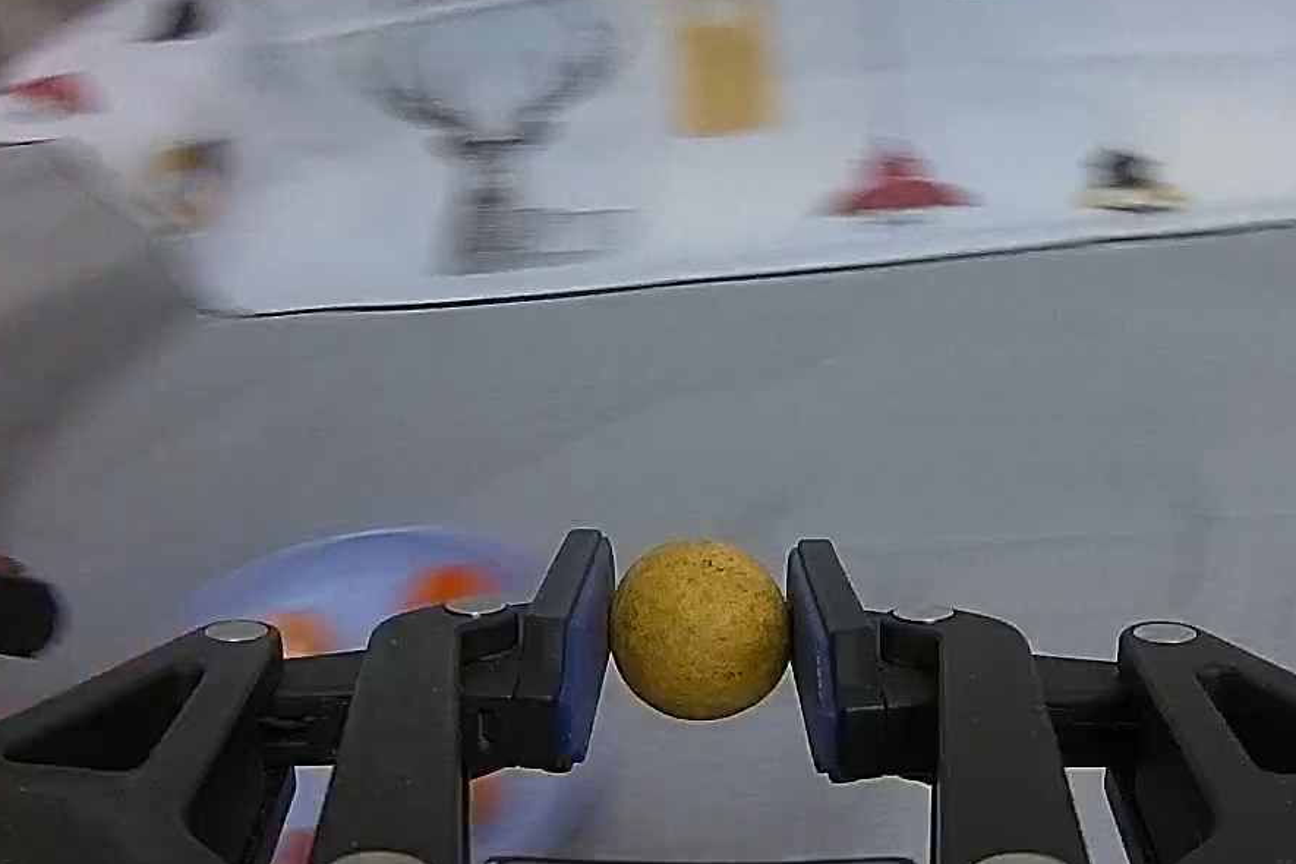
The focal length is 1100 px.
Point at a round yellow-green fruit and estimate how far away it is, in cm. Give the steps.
Pixel: (699, 609)
Edge pixels: (699, 541), (699, 719)
Size in the image = 719 - 541 = 178 px
True size ≈ 2.2 cm
Depth = focal length × true size / size in the image = 1100 × 2.2 / 178 = 13.6 cm
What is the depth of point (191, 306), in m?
0.632
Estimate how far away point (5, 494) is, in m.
0.478
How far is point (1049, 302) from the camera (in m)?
0.531
